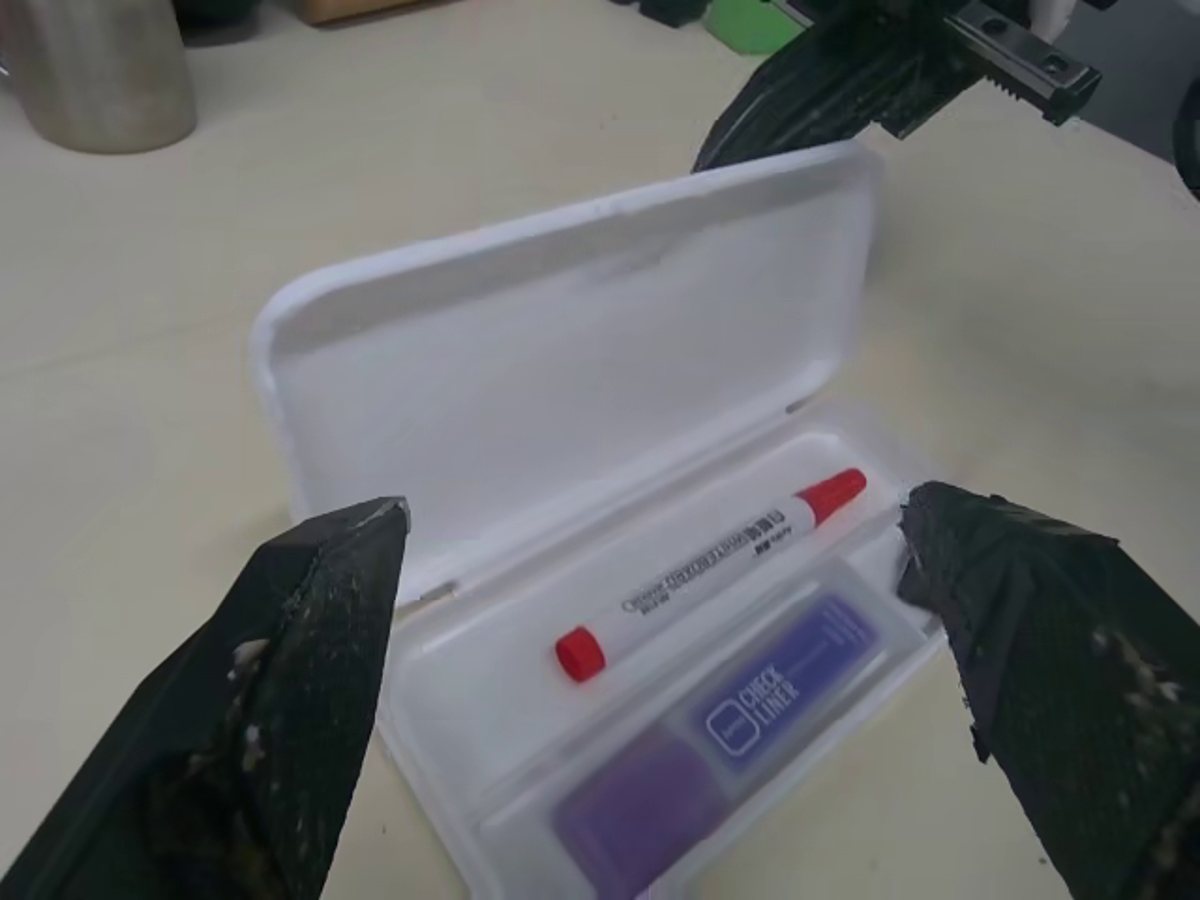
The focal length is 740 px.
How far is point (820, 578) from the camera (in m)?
0.235
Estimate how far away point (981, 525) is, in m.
0.084
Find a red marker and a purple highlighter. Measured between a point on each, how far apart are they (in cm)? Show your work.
Red marker: at (589, 647), depth ≈ 20.5 cm
Purple highlighter: at (685, 773), depth ≈ 18.8 cm
Difference across the image ≈ 3.7 cm
Depth difference = 20.5 − 18.8 = 1.7 cm
Total distance = √(difference across the image² + depth difference²) = √(3.7² + 1.7²) = 4.1 cm
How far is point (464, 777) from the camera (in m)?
0.184
